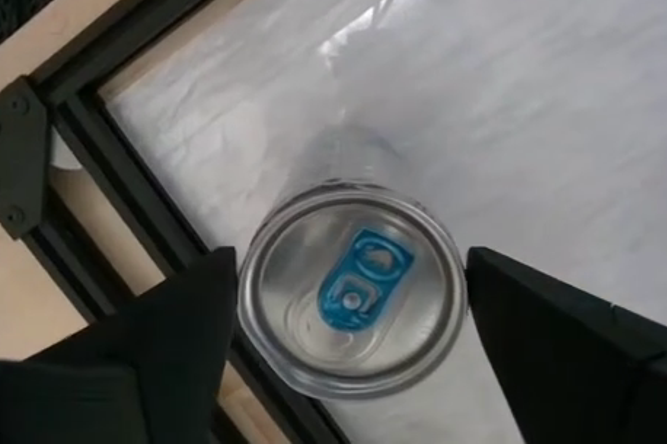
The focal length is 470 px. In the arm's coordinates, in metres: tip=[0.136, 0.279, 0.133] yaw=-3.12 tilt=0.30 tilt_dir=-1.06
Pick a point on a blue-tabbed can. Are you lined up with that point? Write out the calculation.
Blue-tabbed can: at (351, 302)
Where the gripper would land: (353, 268)
Offset right in the image ≈ 0.000 m
Offset up in the image ≈ -0.005 m
Image right, in the arm's axes = (cos(yaw), sin(yaw)) = (cos(-3.12), sin(-3.12)) = (-1.000, -0.022)
Image up, in the arm's axes = (-sin(yaw), cos(yaw)) = (0.022, -1.000)
Move = offset right · image right + offset up · image up = 0.000 · (-1.000, -0.022) + (-0.005) · (0.022, -1.000) = (0.000, 0.005) m
New position = tip + move = (0.136, 0.279) + (0.000, 0.005) = (0.136, 0.284) m
Length of the move = √(0.000² + 0.005²) = 0.005 m
Lined up (within 0.02 m)? 0.005 < 0.02, so yes
